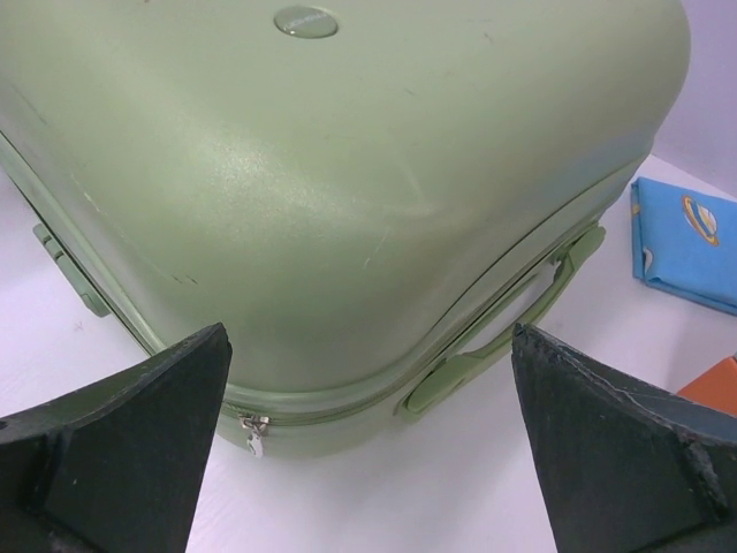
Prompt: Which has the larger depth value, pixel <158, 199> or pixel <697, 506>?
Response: pixel <158, 199>

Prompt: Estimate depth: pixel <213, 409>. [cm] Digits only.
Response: 13.4

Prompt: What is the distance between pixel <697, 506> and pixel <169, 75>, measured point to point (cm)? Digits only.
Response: 19.7

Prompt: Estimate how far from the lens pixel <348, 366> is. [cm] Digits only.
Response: 19.0

